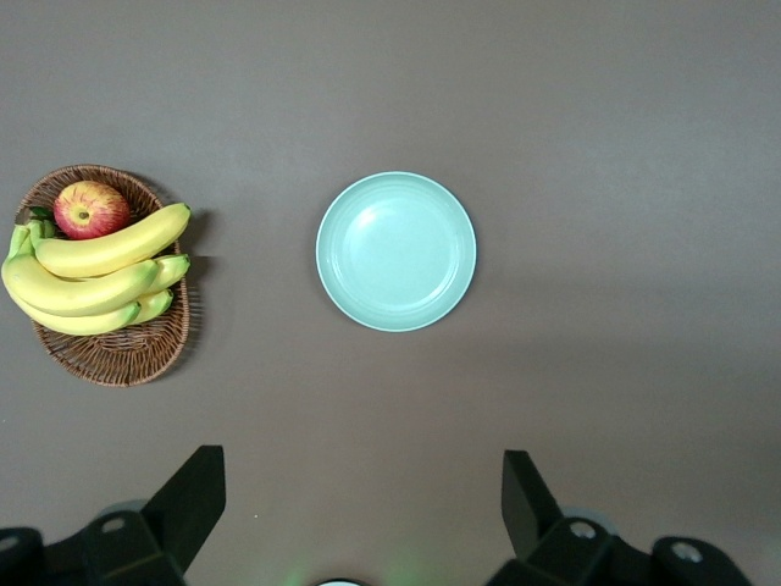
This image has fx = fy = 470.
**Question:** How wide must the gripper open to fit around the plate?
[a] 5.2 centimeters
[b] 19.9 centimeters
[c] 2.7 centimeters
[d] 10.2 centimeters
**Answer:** [b]

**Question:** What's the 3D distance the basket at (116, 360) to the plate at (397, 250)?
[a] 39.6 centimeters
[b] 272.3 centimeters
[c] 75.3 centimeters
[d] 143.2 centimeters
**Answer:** [a]

